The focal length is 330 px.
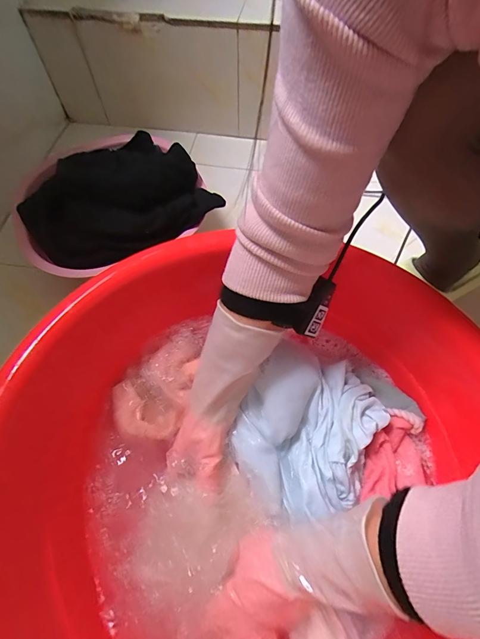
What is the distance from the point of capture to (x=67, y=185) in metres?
0.50

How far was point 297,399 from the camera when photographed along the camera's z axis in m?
0.41

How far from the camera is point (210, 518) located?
1.265 feet

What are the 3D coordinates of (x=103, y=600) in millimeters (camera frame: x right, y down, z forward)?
(-145, 298, 355)

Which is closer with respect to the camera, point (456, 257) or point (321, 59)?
point (321, 59)

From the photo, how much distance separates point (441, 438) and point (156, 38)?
883 mm

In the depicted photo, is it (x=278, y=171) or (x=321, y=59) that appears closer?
(x=321, y=59)

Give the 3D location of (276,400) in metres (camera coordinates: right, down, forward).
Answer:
(0.044, 0.098, 0.404)

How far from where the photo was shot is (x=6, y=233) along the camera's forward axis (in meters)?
0.63

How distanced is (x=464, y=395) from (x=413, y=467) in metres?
0.11

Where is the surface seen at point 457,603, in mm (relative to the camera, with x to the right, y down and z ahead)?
(131, 172, 203)

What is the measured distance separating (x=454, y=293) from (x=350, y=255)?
11.91 inches

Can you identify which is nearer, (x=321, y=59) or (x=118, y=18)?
(x=321, y=59)

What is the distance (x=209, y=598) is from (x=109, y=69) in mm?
979

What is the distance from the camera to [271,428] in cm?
40.1

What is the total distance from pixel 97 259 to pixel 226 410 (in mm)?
324

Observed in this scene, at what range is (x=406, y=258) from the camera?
619 millimetres

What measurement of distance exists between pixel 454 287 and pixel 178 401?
1.614ft

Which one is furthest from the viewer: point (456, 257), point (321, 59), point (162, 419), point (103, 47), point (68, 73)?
point (68, 73)

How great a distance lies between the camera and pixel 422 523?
24.1 centimetres

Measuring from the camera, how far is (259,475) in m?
0.40

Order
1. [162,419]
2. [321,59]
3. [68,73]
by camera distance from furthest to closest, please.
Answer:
[68,73]
[162,419]
[321,59]

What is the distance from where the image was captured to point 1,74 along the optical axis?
63.8 centimetres
